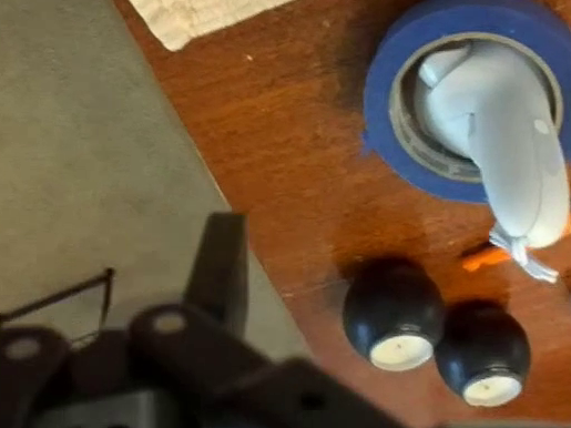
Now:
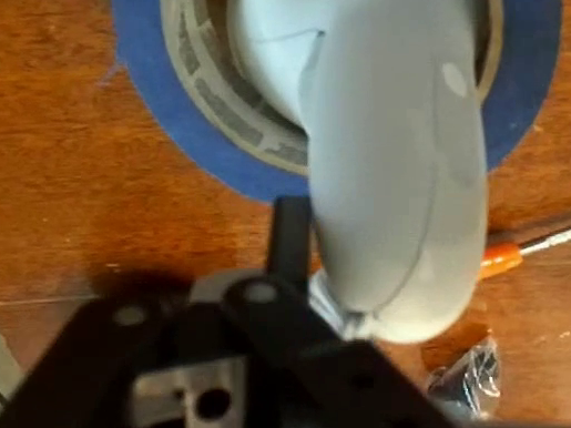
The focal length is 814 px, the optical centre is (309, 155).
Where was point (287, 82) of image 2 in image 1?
[459, 139]
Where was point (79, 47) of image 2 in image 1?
[334, 137]
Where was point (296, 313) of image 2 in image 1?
on the gripper
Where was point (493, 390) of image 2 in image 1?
out of view
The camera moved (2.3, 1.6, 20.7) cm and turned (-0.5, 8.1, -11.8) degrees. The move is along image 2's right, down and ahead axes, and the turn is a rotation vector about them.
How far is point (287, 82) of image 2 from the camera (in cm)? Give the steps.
Same point in image 1: (459, 139)
Lens distortion: small
Without the rotation = (459, 139) rotated by (0.5, -8.1, 11.8) degrees = (344, 151)
Parallax in y = 151 - 82 = 69 px
Pixels from centre = 151 - 155 = -4 px
Depth = (focal length × move down - pixels from centre × move ahead) / parallax = (814 × 1.6 - (-4) × 20.7) / 69 = (1302.4 - (-82.8)) / 69 = 1385.2 / 69 = 20.1 cm
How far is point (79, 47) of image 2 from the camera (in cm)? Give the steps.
Same point in image 1: (334, 137)
Lens distortion: small
Without the rotation = (334, 137) rotated by (0.5, -8.1, 11.8) degrees = (223, 123)
Parallax in x = 223 - 79 = 144 px
Pixels from centre = 223 - 309 = -86 px
Depth = (focal length × move right - pixels from centre × move ahead) / parallax = (814 × 2.3 - (-86) × 20.7) / 144 = (1872.2 - (-1780.2)) / 144 = 3652.4 / 144 = 25.4 cm
